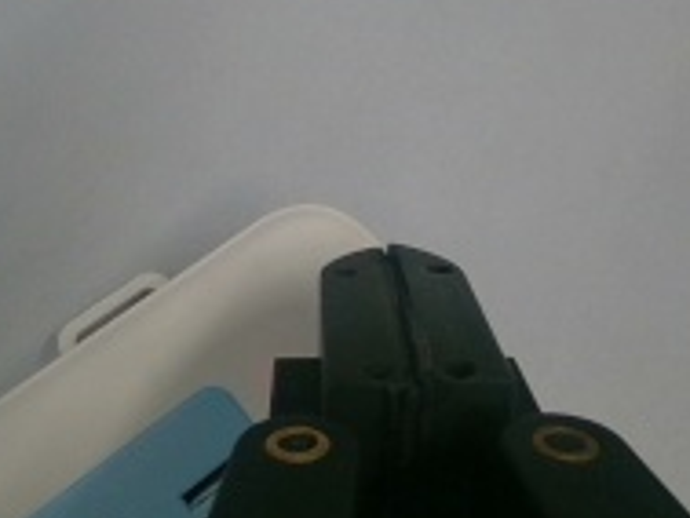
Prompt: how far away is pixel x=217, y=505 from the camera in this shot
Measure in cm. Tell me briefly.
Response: Roughly 6.3 cm from the viewpoint.

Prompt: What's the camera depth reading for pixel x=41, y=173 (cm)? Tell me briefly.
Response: Maybe 14.2 cm.

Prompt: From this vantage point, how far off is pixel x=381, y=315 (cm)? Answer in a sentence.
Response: It's 9.0 cm away.

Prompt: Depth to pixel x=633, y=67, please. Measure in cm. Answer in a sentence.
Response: Its depth is about 17.5 cm.

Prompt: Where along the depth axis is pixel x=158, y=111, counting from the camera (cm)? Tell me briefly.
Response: Approximately 15.1 cm.

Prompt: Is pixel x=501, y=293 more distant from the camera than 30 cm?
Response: No.

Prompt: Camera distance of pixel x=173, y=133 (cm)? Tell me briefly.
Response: Depth: 15.0 cm.

